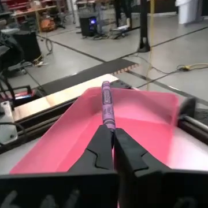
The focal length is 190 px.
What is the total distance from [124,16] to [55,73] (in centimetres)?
232.6

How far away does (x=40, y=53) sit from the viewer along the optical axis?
3.444 m

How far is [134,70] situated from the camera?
2.698 meters

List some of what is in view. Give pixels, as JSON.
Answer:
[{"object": "pink tray", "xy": [139, 136]}, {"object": "purple crayon", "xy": [106, 104]}]

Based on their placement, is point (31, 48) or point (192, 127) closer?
point (192, 127)

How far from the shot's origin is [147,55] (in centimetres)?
313.1

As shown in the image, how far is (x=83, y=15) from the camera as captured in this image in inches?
166.55

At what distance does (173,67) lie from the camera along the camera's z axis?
2.632 m

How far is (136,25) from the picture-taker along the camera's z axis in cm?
447.8

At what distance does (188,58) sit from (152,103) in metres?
2.764

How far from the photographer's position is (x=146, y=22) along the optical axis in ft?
10.310

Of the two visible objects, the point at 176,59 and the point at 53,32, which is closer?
the point at 176,59

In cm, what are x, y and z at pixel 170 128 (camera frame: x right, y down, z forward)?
(12.8, 4.8, 37.1)

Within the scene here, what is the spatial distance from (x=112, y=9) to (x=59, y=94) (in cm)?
422.1

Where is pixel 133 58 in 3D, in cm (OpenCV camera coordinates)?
(48.1, -74.9, 309.0)

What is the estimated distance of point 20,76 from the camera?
301.2 cm

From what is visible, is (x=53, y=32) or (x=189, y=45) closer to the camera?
(x=189, y=45)

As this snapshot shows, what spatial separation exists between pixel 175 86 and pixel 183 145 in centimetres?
197.0
